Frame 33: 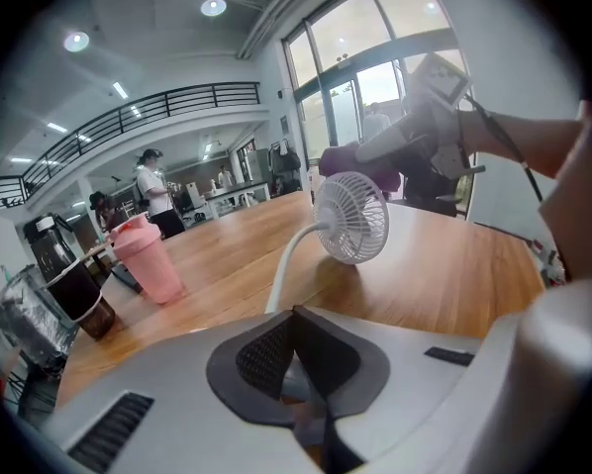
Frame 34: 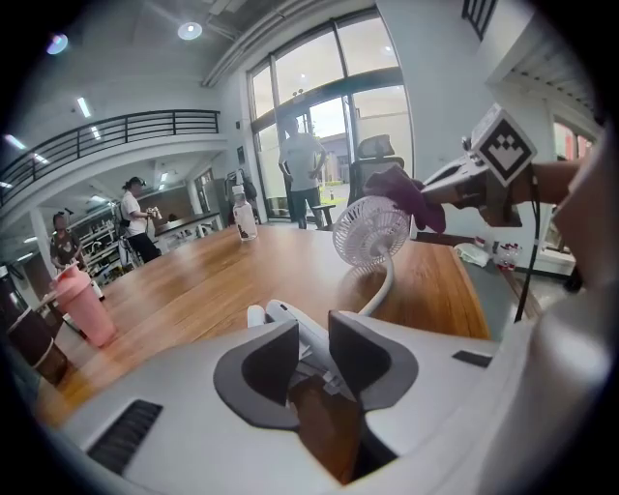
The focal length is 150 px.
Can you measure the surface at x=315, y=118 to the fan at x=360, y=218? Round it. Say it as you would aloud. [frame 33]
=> three hundred eighty-eight centimetres
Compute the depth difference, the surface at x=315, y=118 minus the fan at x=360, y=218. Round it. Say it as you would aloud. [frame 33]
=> two hundred seventy-two centimetres
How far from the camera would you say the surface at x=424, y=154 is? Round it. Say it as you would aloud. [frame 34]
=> one hundred sixty centimetres
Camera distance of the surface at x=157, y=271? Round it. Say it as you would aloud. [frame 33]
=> twenty centimetres
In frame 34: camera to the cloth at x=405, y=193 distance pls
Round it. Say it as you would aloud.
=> twenty centimetres
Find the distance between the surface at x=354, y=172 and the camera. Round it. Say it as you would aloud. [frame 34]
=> one hundred twenty-six centimetres
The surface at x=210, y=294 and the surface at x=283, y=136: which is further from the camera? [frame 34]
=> the surface at x=283, y=136
